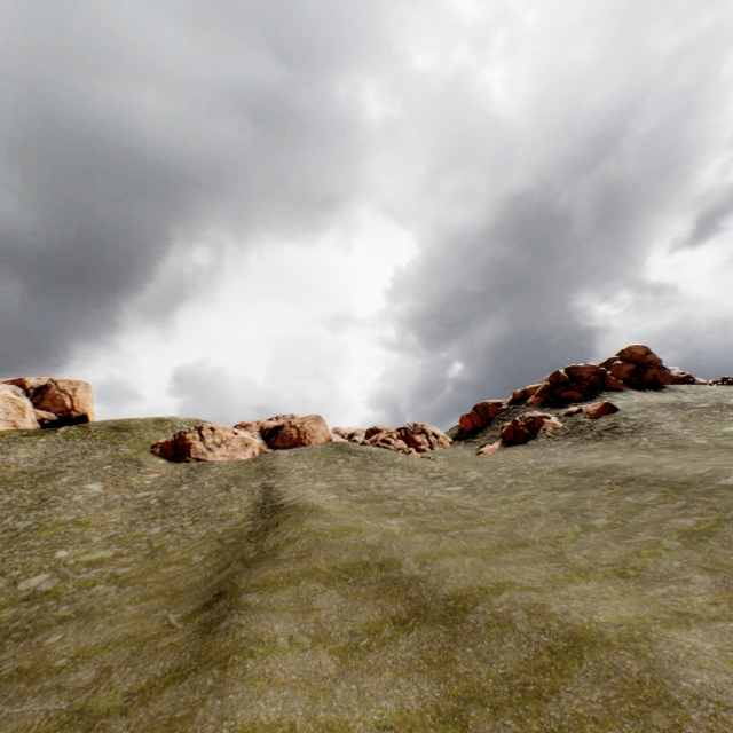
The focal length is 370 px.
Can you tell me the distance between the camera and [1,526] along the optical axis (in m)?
26.0

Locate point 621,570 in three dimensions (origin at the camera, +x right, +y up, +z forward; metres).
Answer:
(8.36, -6.71, 12.02)

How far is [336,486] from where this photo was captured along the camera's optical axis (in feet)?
91.6

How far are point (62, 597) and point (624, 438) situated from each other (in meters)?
38.8

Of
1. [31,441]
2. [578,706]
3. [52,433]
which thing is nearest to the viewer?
[578,706]

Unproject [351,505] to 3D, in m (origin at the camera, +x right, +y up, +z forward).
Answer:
(-0.94, -8.44, 22.23)

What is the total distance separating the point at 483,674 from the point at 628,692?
2846 mm

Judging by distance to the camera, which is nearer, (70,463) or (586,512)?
(586,512)

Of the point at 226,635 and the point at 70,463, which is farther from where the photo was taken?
the point at 70,463

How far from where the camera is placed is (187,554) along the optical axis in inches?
755

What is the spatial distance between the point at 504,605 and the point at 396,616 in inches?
126

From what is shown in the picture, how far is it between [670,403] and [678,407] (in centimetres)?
159

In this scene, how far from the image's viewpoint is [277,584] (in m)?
13.4

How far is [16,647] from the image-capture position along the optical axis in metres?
13.1

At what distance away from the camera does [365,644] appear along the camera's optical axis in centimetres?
1021

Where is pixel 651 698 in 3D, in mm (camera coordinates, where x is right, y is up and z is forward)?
(5375, -6262, 6922)

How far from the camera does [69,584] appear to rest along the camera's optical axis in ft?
58.0

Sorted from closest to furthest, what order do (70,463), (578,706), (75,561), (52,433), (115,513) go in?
1. (578,706)
2. (75,561)
3. (115,513)
4. (70,463)
5. (52,433)

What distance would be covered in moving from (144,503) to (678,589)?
34980mm

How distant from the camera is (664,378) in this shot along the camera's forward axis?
4994cm

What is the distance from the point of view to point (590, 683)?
7.59m

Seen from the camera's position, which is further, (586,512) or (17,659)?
(586,512)

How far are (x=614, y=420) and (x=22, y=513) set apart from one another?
5043cm
